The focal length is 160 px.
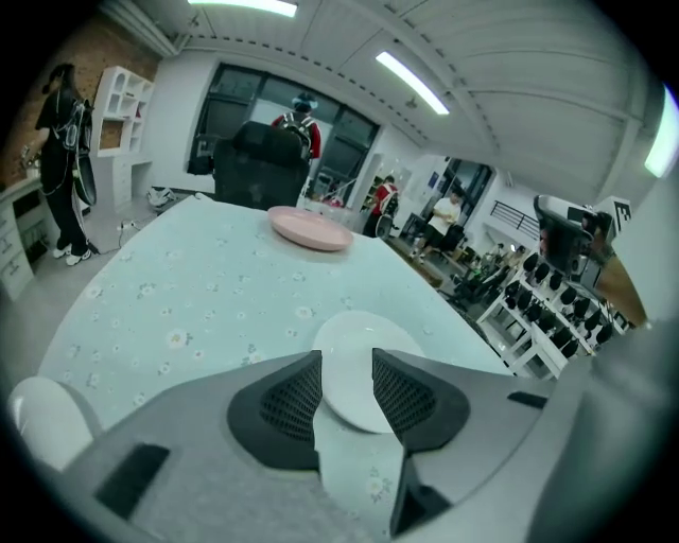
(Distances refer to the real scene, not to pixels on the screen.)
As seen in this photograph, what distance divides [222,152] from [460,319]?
116.9 cm

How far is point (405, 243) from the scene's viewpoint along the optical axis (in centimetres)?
418.5

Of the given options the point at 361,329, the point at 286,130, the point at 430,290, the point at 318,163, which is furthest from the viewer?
the point at 318,163

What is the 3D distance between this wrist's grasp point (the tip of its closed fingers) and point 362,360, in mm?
85

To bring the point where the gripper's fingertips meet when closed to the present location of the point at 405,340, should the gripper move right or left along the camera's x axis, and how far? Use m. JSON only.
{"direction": "right", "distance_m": 0.083}

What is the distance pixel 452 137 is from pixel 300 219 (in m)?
4.07

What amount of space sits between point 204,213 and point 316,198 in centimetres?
337.0

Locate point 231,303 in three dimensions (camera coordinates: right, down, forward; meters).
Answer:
(-0.138, 0.039, 0.171)

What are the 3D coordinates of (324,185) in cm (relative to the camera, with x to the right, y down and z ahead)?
(-48.8, -202.8, 344.3)

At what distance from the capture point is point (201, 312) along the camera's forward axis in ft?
0.47

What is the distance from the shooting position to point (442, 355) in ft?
0.77

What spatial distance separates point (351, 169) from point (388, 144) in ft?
3.43

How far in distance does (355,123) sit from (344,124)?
28.8 cm

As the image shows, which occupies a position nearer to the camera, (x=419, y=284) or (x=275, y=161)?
(x=419, y=284)

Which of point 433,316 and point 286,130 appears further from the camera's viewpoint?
point 286,130

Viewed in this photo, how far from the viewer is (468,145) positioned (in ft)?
7.56

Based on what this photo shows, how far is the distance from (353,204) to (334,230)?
3.39 m

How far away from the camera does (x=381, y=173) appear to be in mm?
2990

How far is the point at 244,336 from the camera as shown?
14.7 cm

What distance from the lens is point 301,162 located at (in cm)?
78.4

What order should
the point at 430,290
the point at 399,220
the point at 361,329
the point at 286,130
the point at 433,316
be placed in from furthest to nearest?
1. the point at 399,220
2. the point at 286,130
3. the point at 430,290
4. the point at 433,316
5. the point at 361,329

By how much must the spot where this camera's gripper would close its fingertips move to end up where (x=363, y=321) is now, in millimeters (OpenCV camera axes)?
(18, 19, 116)

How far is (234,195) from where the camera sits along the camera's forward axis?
0.68m

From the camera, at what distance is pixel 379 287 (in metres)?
0.35

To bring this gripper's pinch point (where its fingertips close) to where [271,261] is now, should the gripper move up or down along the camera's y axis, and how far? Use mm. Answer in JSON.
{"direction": "up", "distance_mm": 73}

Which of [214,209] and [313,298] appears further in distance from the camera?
[214,209]

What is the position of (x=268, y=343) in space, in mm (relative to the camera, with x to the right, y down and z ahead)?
(-81, 76, 154)
